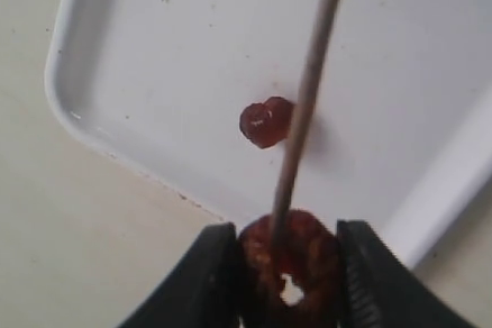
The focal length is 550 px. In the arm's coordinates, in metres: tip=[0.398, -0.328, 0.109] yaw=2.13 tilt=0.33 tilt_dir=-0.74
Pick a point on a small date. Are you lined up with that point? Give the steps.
Small date: at (265, 123)
Going straight down, the gripper lands at: (285, 263)
Offset right in the picture ≈ -0.041 m
Offset up in the picture ≈ -0.019 m (measured parallel to the ground, though from here the point appears above the landing spot)
Picture right, in the arm's axes = (cos(yaw), sin(yaw)) = (cos(2.13), sin(2.13)) = (-0.531, 0.848)
Picture up, in the arm's axes = (-sin(yaw), cos(yaw)) = (-0.848, -0.531)
Move = offset right · picture right + offset up · picture up = -0.041 · (-0.531, 0.848) + (-0.019) · (-0.848, -0.531) = (0.038, -0.025) m
Target = tip + move = (0.398, -0.328) + (0.038, -0.025) = (0.436, -0.353) m
Distance to move = √(0.038² + (-0.025)²) = 0.045 m
Lined up (within 0.02 m)? 0.045 ≥ 0.02, so no
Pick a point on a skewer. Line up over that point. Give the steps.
Skewer: at (321, 41)
Going straight down, the gripper lands at: (285, 263)
Offset right in the picture ≈ -0.022 m (measured parallel to the ground, though from here the point appears right of the landing spot)
Offset up in the picture ≈ 0.012 m
Picture right, in the arm's axes = (cos(yaw), sin(yaw)) = (cos(2.13), sin(2.13)) = (-0.531, 0.848)
Picture up, in the arm's axes = (-sin(yaw), cos(yaw)) = (-0.848, -0.531)
Move = offset right · picture right + offset up · picture up = -0.022 · (-0.531, 0.848) + 0.012 · (-0.848, -0.531) = (0.002, -0.025) m
Target = tip + move = (0.398, -0.328) + (0.002, -0.025) = (0.400, -0.353) m
Distance to move = √(0.002² + (-0.025)²) = 0.025 m
Lined up before the move (within 0.02 m)? 0.025 ≥ 0.02, so no
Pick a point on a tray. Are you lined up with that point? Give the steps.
Tray: at (448, 7)
Going straight down, the gripper lands at: (285, 263)
Offset right in the picture ≈ 0.024 m
Offset up in the picture ≈ 0.029 m
Picture right, in the arm's axes = (cos(yaw), sin(yaw)) = (cos(2.13), sin(2.13)) = (-0.531, 0.848)
Picture up, in the arm's axes = (-sin(yaw), cos(yaw)) = (-0.848, -0.531)
Move = offset right · picture right + offset up · picture up = 0.024 · (-0.531, 0.848) + 0.029 · (-0.848, -0.531) = (-0.037, 0.005) m
Target = tip + move = (0.398, -0.328) + (-0.037, 0.005) = (0.361, -0.323) m
Distance to move = √((-0.037)² + 0.005²) = 0.037 m
Lined up (within 0.02 m)? 0.037 ≥ 0.02, so no
